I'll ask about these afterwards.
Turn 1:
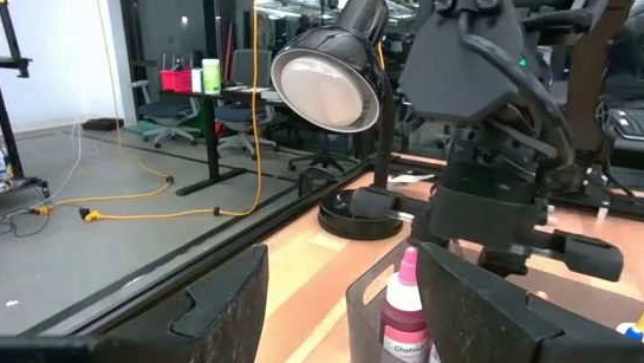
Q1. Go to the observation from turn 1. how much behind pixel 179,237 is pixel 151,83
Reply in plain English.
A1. Around 1.90 m, I think.

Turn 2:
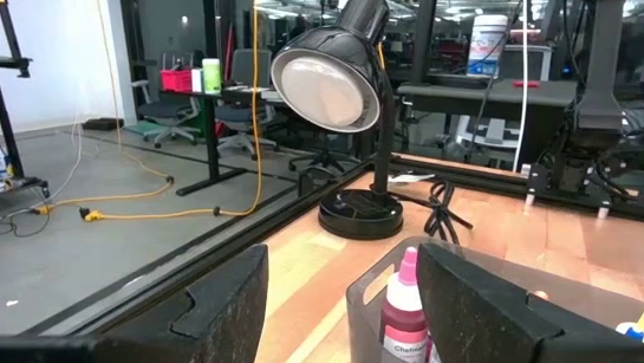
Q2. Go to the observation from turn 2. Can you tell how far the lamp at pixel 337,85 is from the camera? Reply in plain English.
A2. It's roughly 0.39 m from the lens.

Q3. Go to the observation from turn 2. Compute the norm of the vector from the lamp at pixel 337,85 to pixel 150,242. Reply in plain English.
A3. approx 2.12 m

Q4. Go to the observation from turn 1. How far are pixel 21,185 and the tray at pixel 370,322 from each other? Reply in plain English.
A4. Best guess: 3.08 m.

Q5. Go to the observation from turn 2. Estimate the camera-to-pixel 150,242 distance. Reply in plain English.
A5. Roughly 2.19 m from the viewpoint.

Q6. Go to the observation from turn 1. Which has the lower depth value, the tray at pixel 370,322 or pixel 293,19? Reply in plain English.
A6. The tray at pixel 370,322 is closest.

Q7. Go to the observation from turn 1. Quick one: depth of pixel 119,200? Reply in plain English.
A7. The depth is 2.71 m.

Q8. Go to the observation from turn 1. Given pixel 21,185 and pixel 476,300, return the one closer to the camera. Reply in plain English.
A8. pixel 476,300

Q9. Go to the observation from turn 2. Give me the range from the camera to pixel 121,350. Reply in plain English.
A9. It's 0.04 m away.

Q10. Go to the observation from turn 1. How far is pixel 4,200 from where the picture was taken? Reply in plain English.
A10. Around 2.52 m.

